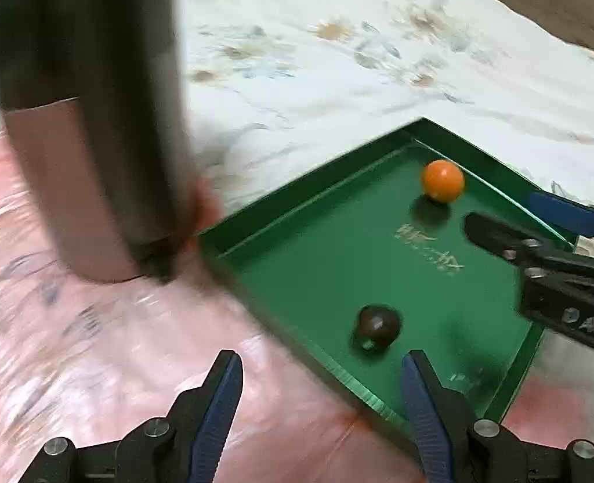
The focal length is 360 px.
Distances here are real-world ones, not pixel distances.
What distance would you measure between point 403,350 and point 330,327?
5.1cm

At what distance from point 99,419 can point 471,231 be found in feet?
0.783

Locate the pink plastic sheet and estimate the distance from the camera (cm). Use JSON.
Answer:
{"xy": [44, 339], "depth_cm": 20.0}

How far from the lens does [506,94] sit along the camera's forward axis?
1.584 feet

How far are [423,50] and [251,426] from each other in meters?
0.630

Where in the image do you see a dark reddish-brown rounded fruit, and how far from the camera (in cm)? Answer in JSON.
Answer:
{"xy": [376, 326], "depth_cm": 20.5}

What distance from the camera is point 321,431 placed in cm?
17.3

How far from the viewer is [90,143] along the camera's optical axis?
0.553 ft

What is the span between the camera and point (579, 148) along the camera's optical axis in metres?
0.408

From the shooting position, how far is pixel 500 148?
1.294 ft

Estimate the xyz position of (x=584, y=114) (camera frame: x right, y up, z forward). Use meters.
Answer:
(0.487, 0.233, 0.436)

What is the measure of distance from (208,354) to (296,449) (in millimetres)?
79

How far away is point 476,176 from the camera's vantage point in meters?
0.360

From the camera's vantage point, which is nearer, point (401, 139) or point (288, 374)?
point (288, 374)

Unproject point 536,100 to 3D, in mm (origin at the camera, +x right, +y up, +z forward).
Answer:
(397, 248, 469)

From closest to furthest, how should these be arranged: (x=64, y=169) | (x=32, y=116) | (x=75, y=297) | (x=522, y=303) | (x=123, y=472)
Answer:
1. (x=123, y=472)
2. (x=522, y=303)
3. (x=32, y=116)
4. (x=64, y=169)
5. (x=75, y=297)

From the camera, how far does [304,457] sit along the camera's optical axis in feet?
0.531

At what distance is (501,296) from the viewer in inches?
9.88

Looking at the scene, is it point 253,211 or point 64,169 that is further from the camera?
point 253,211
